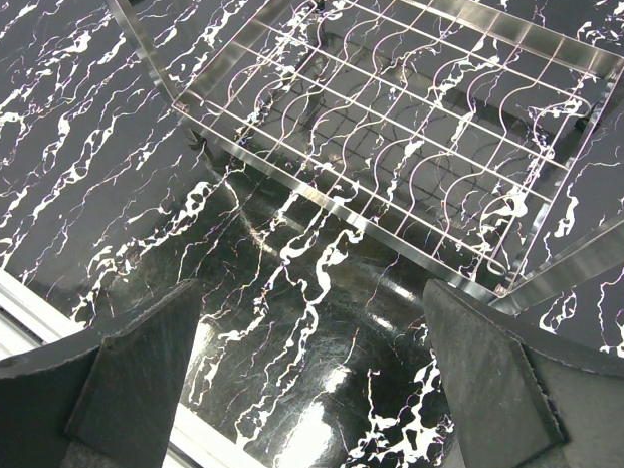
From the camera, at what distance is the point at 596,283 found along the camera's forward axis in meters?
0.377

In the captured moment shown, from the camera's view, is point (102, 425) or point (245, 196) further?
point (245, 196)

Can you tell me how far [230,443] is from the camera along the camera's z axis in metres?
0.356

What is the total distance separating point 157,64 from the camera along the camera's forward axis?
14.37 inches

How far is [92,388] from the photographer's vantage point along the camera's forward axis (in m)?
0.078

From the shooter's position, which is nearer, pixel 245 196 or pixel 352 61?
pixel 245 196

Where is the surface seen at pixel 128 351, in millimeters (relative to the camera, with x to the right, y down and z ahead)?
(-44, 28, 93)

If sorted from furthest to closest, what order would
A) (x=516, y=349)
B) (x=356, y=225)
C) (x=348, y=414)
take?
1. (x=356, y=225)
2. (x=348, y=414)
3. (x=516, y=349)

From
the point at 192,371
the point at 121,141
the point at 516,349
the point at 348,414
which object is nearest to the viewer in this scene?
the point at 516,349

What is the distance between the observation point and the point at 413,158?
0.445m

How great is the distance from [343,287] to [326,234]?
2.39 inches

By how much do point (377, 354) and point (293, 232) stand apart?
151mm

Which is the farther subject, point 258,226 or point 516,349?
point 258,226

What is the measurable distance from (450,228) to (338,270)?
126 millimetres

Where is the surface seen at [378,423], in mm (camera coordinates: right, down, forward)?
(60, 171, 351)

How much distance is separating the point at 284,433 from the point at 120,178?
341 mm

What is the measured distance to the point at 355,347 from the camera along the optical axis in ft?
1.234

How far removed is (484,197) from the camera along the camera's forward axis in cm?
42.0

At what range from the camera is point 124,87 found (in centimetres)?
52.0

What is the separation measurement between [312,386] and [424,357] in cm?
10.9

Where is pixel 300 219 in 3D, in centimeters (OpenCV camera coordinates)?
(-1.2, -1.6, 42.9)

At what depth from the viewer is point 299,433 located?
35.4 centimetres

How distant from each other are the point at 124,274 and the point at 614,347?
1.610ft
